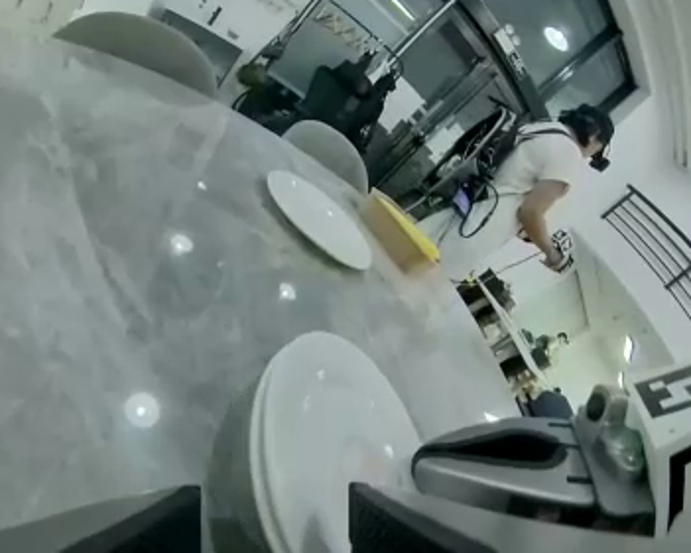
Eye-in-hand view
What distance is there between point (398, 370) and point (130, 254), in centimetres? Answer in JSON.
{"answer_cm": 23.6}
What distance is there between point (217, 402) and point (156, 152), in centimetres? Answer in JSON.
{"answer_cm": 21.9}
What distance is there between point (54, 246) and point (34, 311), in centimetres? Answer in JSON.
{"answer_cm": 4.0}
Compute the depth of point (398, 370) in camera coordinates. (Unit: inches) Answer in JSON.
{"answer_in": 10.6}
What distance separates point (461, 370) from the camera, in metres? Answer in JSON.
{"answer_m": 0.420}
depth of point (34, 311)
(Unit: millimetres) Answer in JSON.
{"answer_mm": 78}
